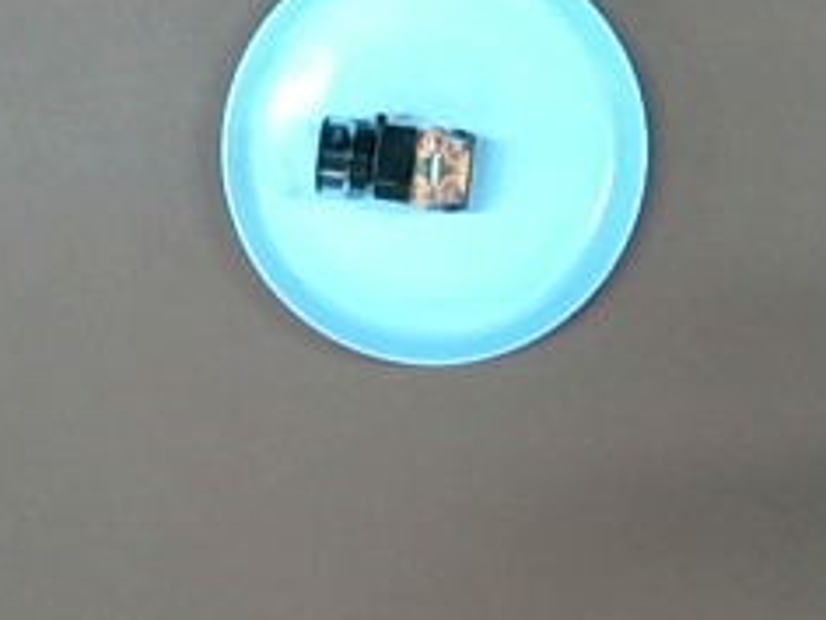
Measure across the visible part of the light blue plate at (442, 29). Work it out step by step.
Real span ≈ 18.4 cm
Edge pixels: (225, 148), (645, 148)
Apparent span = 645 - 225 = 420 px
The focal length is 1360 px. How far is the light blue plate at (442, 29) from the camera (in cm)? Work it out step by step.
Depth = focal length * real span / apparent span = 1360 * 18.4 / 420 = 59.6 cm
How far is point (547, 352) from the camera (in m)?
0.62
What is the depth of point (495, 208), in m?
0.61
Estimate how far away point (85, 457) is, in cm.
63.7
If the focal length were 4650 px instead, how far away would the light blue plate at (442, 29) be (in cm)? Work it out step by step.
Depth = focal length * real span / apparent span = 4650 * 18.4 / 420 = 203.7 cm
